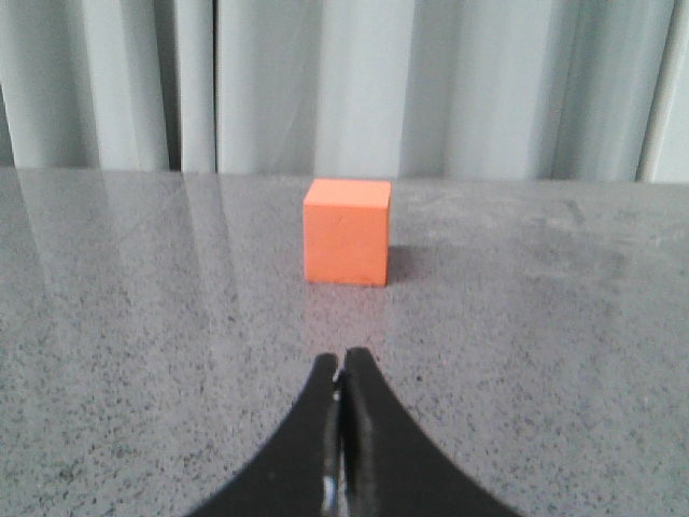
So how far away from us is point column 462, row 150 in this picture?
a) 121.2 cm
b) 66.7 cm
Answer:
b)
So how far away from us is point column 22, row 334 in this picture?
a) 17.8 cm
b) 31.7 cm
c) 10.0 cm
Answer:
b)
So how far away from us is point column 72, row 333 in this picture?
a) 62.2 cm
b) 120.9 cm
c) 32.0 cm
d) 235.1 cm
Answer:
c)
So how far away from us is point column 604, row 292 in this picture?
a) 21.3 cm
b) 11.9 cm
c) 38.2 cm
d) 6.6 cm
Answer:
c)
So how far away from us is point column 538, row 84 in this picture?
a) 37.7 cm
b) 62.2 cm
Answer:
b)
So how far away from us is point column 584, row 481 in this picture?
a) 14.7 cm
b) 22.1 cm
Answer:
b)
